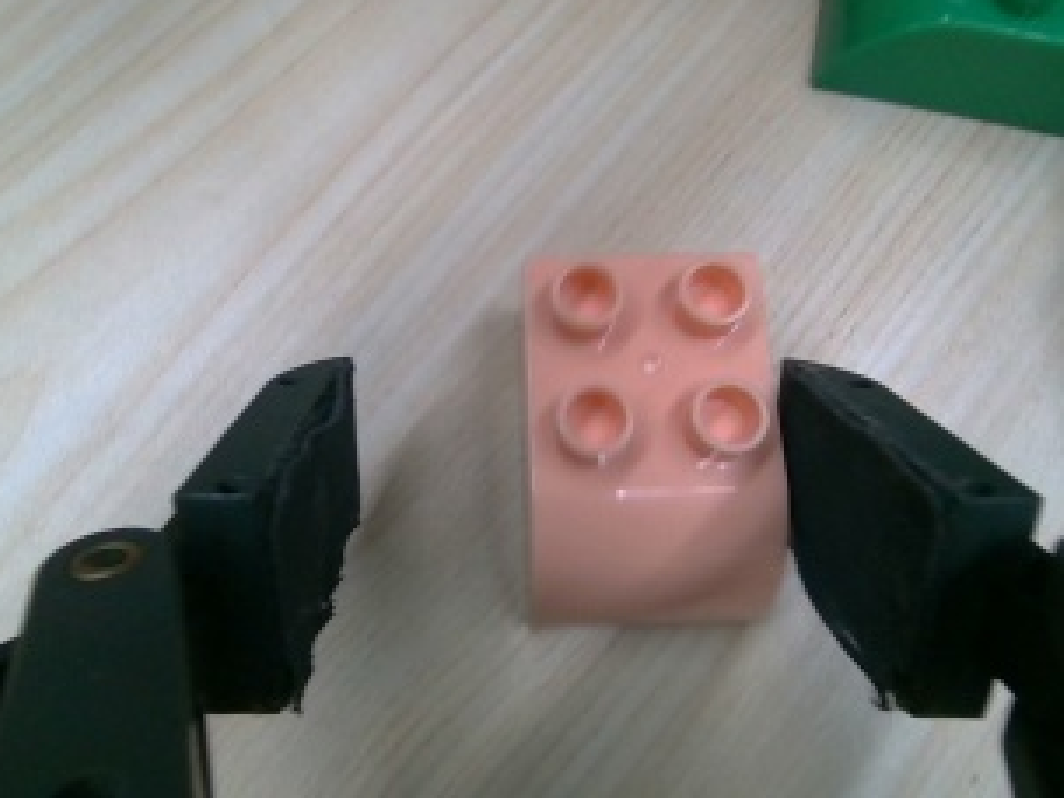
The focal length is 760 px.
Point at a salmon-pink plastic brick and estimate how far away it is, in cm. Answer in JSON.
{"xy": [652, 383], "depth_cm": 8.7}
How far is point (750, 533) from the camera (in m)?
0.085
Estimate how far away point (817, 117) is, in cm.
13.1
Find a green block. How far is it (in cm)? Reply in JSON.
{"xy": [1027, 43], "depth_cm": 11.5}
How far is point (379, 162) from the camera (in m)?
0.129
